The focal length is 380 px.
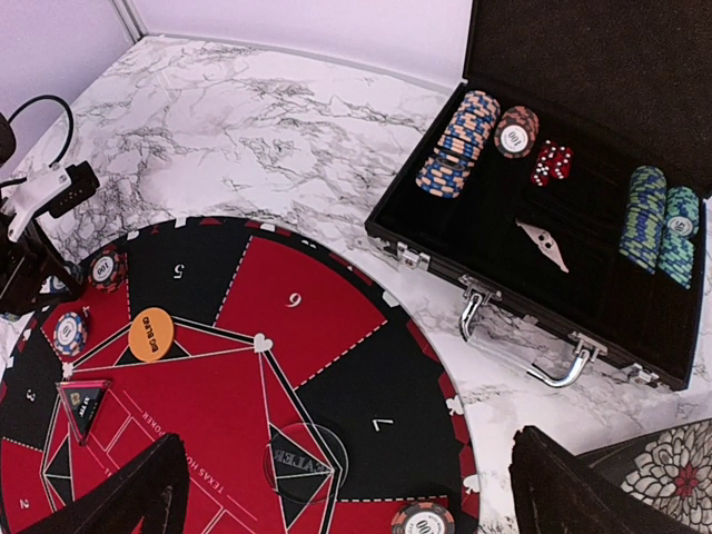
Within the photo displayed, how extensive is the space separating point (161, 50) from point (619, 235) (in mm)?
695

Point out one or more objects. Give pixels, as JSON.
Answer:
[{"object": "clear dealer disc", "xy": [300, 462]}]

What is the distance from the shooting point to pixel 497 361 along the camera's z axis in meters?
0.270

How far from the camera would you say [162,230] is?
13.92 inches

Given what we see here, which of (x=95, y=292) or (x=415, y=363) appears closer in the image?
(x=415, y=363)

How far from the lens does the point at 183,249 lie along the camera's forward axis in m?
0.340

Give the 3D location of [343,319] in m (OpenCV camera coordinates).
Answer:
(-0.003, 0.043, 0.295)

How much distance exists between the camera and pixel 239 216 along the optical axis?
352 millimetres

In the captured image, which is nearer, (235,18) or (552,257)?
(552,257)

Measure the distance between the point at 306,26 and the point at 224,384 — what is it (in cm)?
44.2

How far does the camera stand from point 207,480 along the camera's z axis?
248mm

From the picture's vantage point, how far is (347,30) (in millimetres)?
417

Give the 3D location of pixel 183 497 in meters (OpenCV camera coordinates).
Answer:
(-0.045, 0.065, 0.086)

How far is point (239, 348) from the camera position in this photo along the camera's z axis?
293 millimetres

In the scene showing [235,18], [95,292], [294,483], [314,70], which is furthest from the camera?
[235,18]

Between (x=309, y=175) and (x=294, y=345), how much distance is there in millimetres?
166

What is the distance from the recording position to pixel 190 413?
27.2 centimetres

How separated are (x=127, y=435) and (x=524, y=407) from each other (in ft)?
1.051
